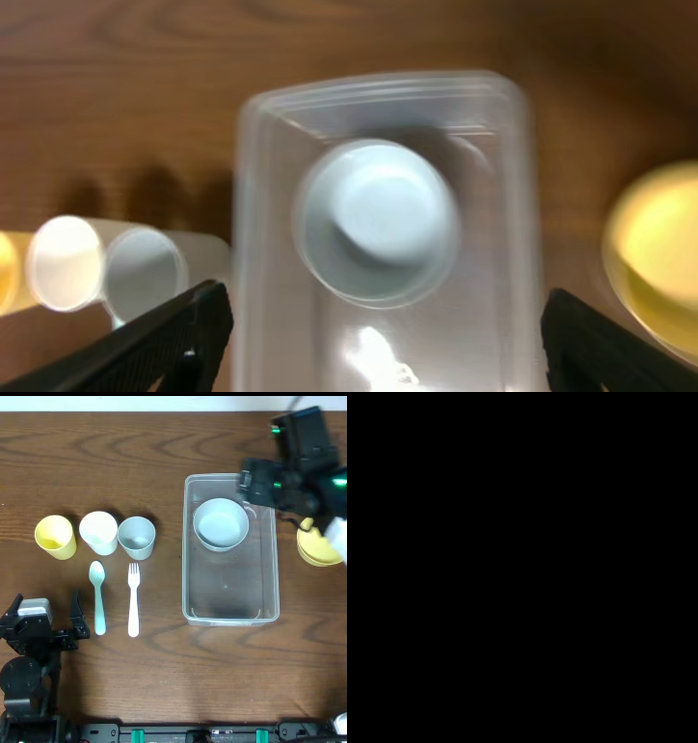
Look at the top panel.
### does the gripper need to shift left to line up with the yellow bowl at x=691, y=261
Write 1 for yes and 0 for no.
0

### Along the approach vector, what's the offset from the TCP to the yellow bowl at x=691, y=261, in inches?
6.3 in

